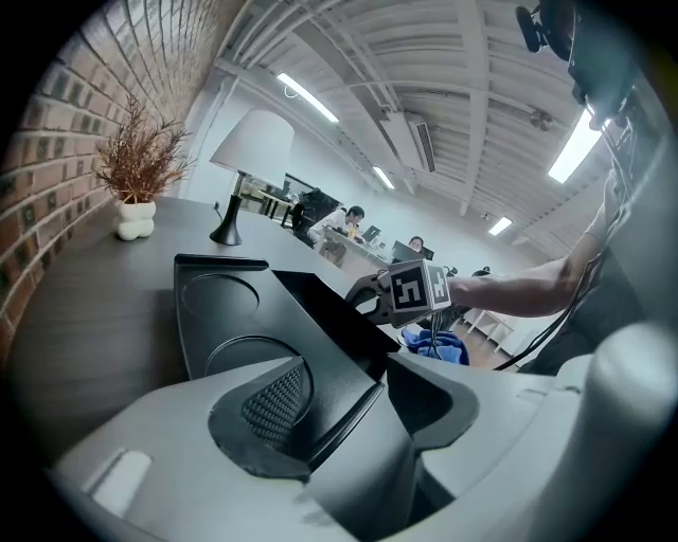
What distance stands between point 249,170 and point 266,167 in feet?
0.140

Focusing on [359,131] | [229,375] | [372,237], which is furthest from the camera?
[359,131]

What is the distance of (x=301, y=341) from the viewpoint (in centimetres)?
15.2

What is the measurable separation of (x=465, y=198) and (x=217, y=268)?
4334 millimetres

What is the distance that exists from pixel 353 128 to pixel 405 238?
9.470ft

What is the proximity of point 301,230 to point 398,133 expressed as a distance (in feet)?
7.220

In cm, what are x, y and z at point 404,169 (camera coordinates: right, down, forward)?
(141.5, -238.6, 319.3)

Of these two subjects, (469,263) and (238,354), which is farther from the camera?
(469,263)

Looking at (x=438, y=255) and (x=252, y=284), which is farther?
(x=438, y=255)

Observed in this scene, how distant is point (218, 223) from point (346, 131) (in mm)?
3557

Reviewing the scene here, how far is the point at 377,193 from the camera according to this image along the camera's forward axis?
437.4 centimetres

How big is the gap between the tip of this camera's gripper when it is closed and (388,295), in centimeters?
15.0

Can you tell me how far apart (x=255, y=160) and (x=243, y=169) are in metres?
0.037

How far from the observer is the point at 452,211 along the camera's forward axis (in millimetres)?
3549

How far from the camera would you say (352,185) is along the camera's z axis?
14.135 feet

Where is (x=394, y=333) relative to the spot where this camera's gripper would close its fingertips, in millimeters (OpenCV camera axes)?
(128, 109, 286)

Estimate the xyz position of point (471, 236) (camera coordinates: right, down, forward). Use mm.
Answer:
(3276, -918, 3362)

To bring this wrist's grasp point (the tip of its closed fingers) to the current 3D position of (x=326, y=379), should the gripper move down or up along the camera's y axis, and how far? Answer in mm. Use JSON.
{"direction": "down", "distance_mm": 41}

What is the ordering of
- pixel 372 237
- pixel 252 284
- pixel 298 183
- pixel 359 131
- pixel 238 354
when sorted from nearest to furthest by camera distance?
pixel 238 354
pixel 252 284
pixel 372 237
pixel 359 131
pixel 298 183

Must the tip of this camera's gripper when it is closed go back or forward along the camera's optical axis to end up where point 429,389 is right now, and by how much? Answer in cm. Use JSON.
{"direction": "back", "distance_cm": 4.6}

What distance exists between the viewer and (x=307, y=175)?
10.976ft

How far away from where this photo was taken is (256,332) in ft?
0.443

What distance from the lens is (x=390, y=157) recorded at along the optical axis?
2.902 metres

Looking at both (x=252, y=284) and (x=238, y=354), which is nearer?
(x=238, y=354)

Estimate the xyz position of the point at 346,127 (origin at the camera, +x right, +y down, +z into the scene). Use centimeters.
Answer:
(7.8, -288.5, 251.9)

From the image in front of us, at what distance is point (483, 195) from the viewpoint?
2.482m

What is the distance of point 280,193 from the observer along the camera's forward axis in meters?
3.076
